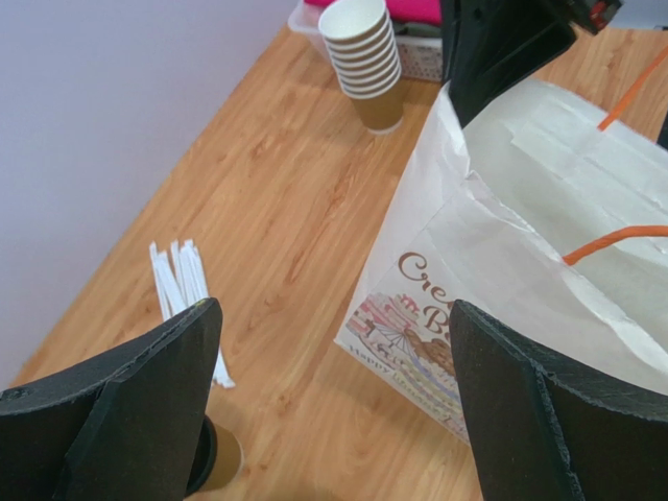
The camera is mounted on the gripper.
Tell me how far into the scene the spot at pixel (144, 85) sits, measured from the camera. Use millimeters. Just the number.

732

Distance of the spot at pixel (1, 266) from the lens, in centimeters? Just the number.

63.5

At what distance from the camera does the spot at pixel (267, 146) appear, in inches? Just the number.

30.4

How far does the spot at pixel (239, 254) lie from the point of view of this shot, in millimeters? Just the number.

676

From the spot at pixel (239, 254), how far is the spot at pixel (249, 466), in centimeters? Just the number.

29.4

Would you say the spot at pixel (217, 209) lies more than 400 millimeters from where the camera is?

yes

